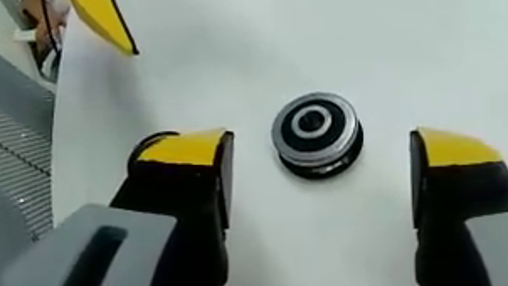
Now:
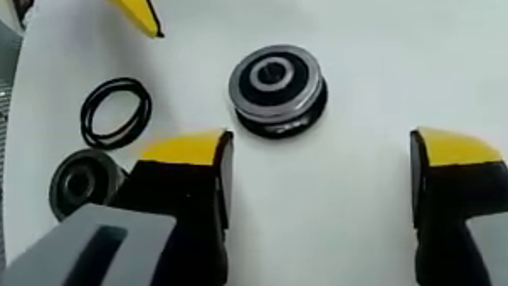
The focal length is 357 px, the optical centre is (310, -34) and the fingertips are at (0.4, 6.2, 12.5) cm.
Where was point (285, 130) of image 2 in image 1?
[326, 171]
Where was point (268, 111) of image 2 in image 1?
[310, 156]
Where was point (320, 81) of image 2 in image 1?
[356, 124]
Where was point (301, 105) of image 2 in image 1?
[341, 148]
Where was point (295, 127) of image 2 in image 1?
[335, 167]
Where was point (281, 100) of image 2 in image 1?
[322, 145]
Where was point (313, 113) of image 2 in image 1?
[352, 154]
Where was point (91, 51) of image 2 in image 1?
[120, 96]
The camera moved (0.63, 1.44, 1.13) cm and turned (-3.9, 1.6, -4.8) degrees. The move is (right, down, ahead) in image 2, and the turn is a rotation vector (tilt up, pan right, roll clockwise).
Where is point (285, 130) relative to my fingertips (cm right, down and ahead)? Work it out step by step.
Same point in image 1: (326, 171)
Lens distortion: too large to triangulate
Depth ≈ 13.7 cm
Right of the camera ≈ -1.1 cm
Down from the camera ≈ 6.8 cm
From the fingertips = (right, down, depth) - fingertips = (-1.1, 6.8, 13.7) - (0.4, 6.2, 12.5) = (-1.5, 0.6, 1.2) cm
Between the fingers? maybe
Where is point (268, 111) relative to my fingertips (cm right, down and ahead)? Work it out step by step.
Same point in image 1: (310, 156)
Lens distortion: significant, but it mostly cancels in the depth
With the camera's turn undone = (310, 156) rotated by (3.9, -1.6, 4.8) degrees = (286, 125)
Shift in x = 286 - 268 = 18 px
Pixels from centre = 286 - 310 = -24 px
Depth = (focal length × move right - pixels from centre × move ahead) / shift = (357 × 0.63 - (-24) × 1.13) / 18 = (224.91 - (-27.12)) / 18 = 252.03 / 18 = 14.0 cm
Right of the camera ≈ -1.8 cm
Down from the camera ≈ 6.1 cm
From the fingertips = (right, down, depth) - fingertips = (-1.8, 6.1, 14.0) - (0.4, 6.2, 12.5) = (-2.2, -0.1, 1.5) cm
Between the fingers? maybe
